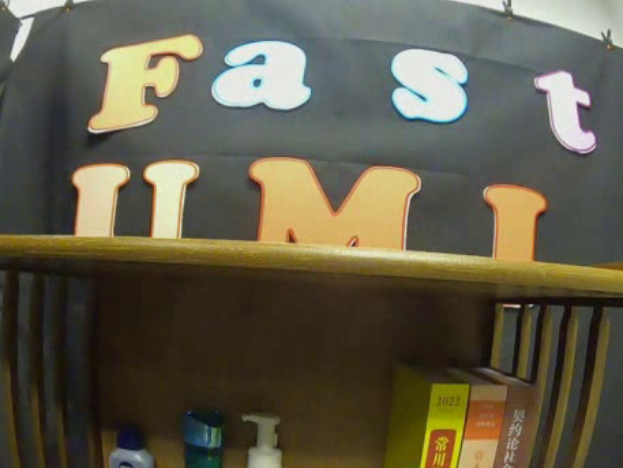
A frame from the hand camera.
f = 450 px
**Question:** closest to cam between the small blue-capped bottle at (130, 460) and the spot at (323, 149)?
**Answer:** small blue-capped bottle at (130, 460)

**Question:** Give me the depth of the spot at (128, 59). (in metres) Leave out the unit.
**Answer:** 1.175

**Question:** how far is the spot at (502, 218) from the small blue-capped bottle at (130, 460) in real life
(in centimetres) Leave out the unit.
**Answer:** 110.7

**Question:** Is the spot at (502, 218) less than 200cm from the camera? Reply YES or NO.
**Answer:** YES

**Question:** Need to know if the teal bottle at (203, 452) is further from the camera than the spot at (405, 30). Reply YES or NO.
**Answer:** NO

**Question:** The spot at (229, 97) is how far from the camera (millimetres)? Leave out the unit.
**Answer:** 1153

